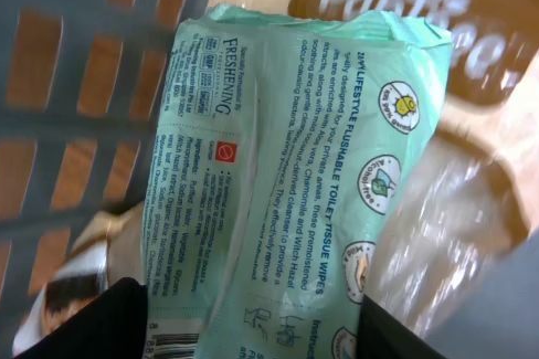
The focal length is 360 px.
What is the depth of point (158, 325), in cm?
7.8
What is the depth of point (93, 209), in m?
0.144
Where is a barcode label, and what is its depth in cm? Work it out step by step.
Pixel: (172, 335)
Endpoints: (146, 344), (197, 344)
Apparent span = 197 - 146 = 51 px
Actual span ≈ 1.2 cm
Distance = focal length × actual span / apparent span = 360 × 1.2 / 51 = 8.5 cm
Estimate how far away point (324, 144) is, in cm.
7.8
